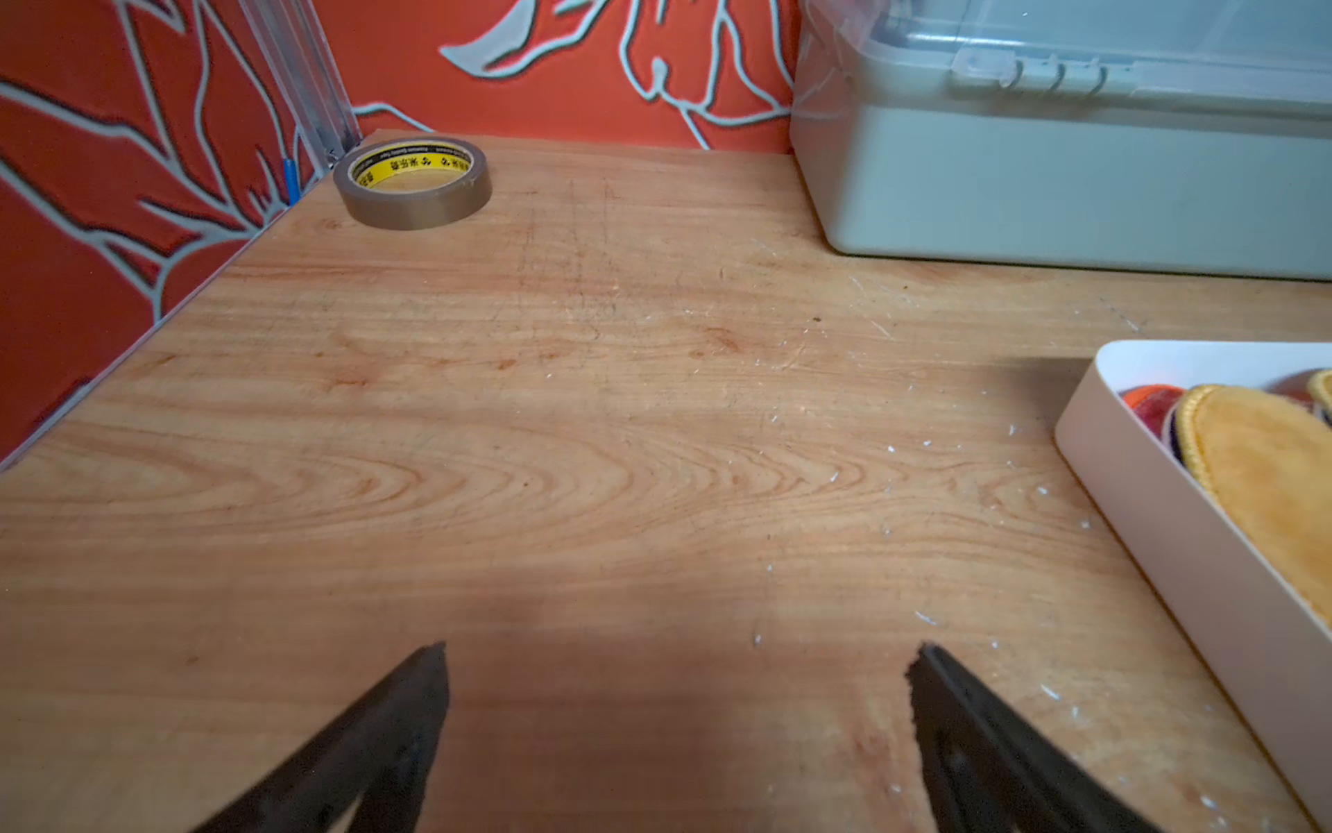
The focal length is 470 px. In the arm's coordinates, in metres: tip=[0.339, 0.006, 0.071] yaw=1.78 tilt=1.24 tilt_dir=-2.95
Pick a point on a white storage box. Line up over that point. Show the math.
White storage box: at (1024, 131)
Going straight down, the gripper lands at: (662, 734)
Offset right in the image ≈ 0.180 m
Offset up in the image ≈ 0.234 m
Image right, in the arm's axes = (cos(yaw), sin(yaw)) = (cos(1.78), sin(1.78)) = (-0.208, 0.978)
Image up, in the arm's axes = (-sin(yaw), cos(yaw)) = (-0.978, -0.208)
Move = offset right · image right + offset up · image up = 0.180 · (-0.208, 0.978) + 0.234 · (-0.978, -0.208) = (-0.266, 0.127) m
New position = tip + move = (0.339, 0.006) + (-0.266, 0.127) = (0.073, 0.133) m
Length of the move = √((-0.266)² + 0.127²) = 0.295 m
Lined up before the move (within 0.02 m)? 0.295 ≥ 0.02, so no
